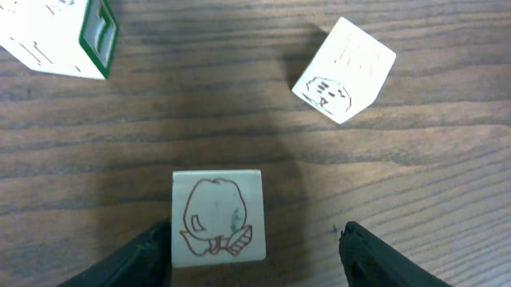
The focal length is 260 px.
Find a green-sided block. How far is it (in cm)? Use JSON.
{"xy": [64, 36], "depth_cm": 9.1}
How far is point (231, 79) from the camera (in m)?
0.13
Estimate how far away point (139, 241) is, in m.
0.07
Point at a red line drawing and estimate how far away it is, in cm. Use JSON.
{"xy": [217, 215], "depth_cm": 8.4}
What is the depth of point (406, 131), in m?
0.14
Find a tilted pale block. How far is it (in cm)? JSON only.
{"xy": [343, 70], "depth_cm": 10.8}
